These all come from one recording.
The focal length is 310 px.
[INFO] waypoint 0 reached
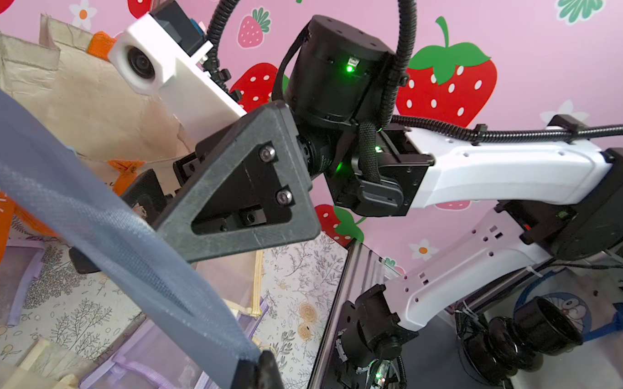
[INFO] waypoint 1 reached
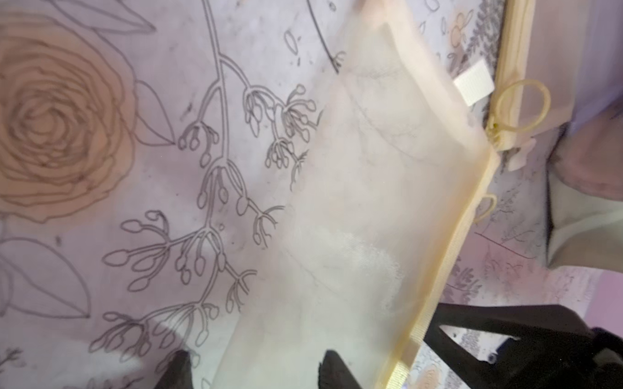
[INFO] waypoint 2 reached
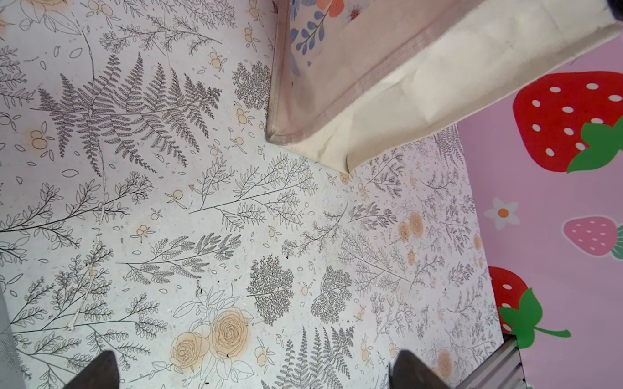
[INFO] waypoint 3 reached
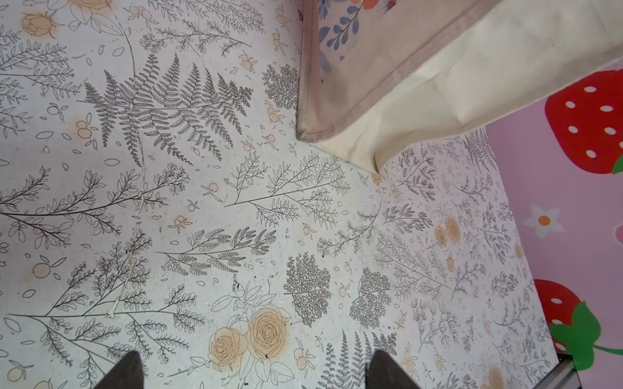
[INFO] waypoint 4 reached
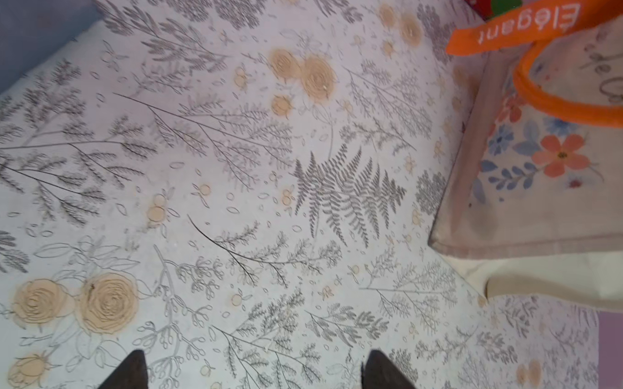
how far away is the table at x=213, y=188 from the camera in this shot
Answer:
24.3 centimetres
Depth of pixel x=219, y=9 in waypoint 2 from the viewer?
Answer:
31.7 centimetres
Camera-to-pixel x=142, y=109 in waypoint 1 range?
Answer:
6.7 centimetres
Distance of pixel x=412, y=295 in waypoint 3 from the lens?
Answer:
40.0 centimetres
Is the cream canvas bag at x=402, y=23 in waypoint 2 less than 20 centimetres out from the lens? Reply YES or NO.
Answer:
NO
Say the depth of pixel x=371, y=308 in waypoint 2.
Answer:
40.8 centimetres
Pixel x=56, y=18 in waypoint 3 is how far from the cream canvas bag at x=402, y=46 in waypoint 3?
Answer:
27.7 centimetres
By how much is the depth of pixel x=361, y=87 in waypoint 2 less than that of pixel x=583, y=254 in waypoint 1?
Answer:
7.0 centimetres
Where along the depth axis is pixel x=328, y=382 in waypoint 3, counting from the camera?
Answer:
29.0 centimetres
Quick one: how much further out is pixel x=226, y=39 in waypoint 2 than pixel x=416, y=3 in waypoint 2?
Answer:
8.6 centimetres
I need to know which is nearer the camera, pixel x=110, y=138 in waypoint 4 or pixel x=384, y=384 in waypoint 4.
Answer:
pixel x=384, y=384 in waypoint 4
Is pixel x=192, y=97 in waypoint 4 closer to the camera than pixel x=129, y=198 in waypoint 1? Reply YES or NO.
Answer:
NO
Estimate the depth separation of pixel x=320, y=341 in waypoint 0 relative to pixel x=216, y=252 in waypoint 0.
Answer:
41.7 centimetres
